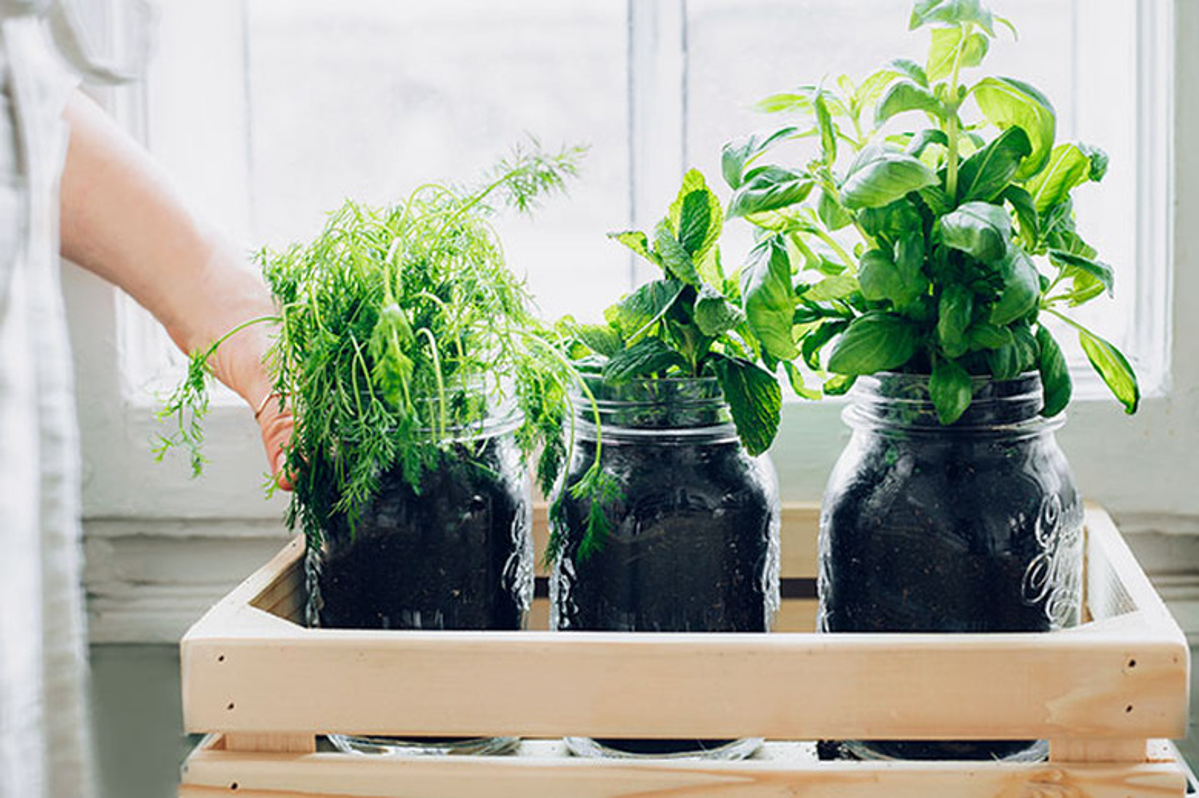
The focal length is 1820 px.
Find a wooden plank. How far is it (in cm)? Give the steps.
Location: (683, 686)
Edge pixels: (191, 678), (1182, 686)
Apparent size = √((1182 − 191)² + (686 − 678)²) = 991 px
Real size ≈ 40.3 cm
Depth = focal length × real size ÷ apparent size = 1820 × 40.3 ÷ 991 = 74.0 cm
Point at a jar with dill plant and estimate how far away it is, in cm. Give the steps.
Location: (415, 414)
Edge pixels: (411, 751), (425, 188)
Apparent size = √((425 − 411)² + (751 − 188)²) = 563 px
Real size ≈ 25.1 cm
Depth = focal length × real size ÷ apparent size = 1820 × 25.1 ÷ 563 = 81.1 cm
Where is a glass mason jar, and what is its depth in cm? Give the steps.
Location: (950, 528)
Edge pixels: (926, 377), (950, 758)
Apparent size = √((950 − 926)² + (758 − 377)²) = 382 px
Real size ≈ 16.7 cm
Depth = focal length × real size ÷ apparent size = 1820 × 16.7 ÷ 382 = 79.6 cm
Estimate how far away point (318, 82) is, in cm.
113.4
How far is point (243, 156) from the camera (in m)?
1.136
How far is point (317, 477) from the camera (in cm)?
81.1
